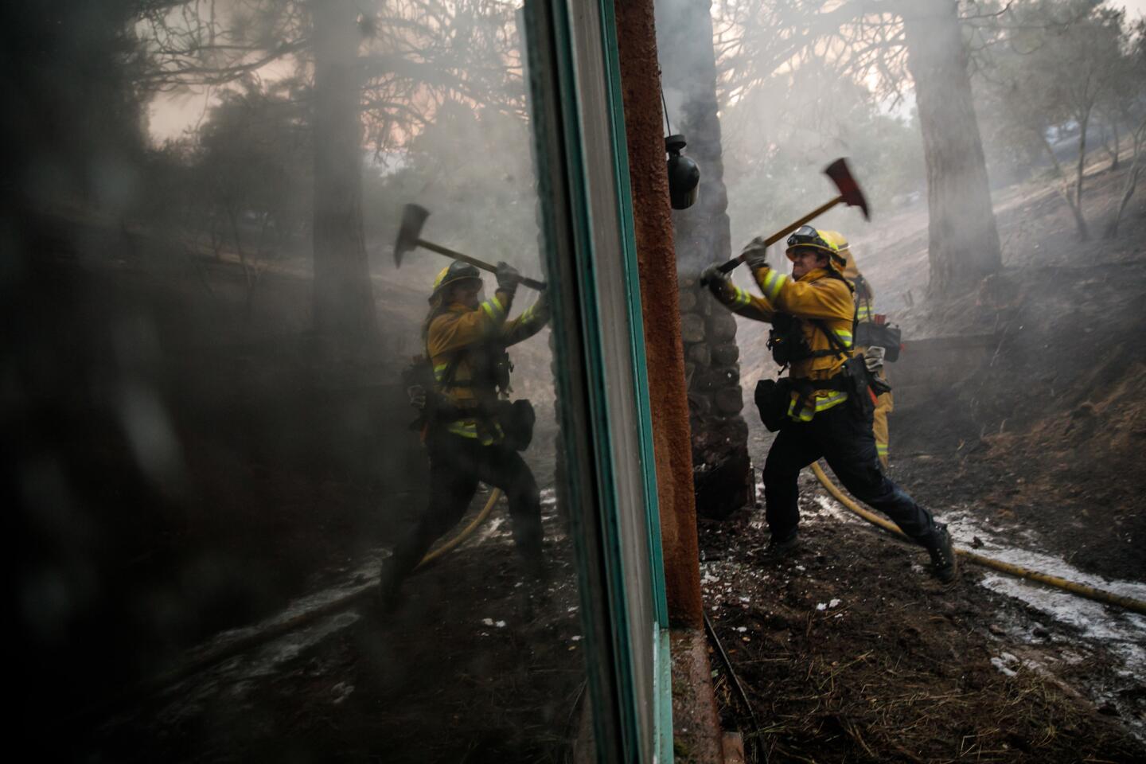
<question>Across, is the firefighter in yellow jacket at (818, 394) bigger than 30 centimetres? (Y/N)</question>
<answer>Y.</answer>
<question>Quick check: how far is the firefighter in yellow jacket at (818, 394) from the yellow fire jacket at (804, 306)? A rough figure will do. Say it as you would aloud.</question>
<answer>Forty-one centimetres.</answer>
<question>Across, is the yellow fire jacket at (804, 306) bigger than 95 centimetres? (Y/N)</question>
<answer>N.</answer>
